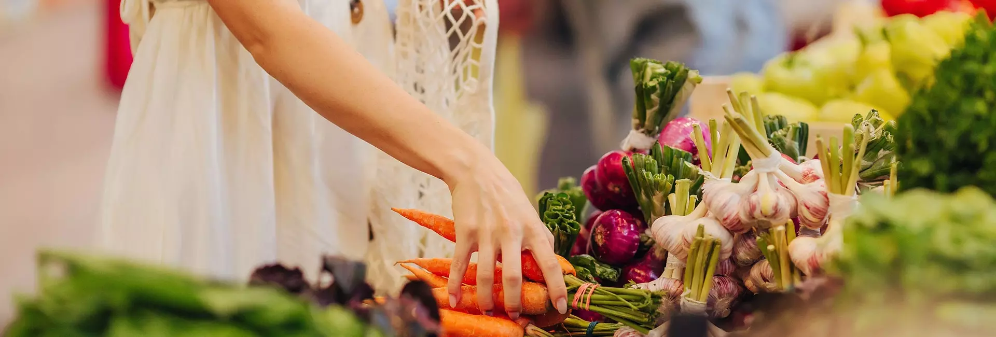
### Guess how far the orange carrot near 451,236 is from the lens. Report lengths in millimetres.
1109 mm

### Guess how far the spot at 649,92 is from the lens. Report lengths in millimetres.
1165 mm

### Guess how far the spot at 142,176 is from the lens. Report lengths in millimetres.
1144 mm

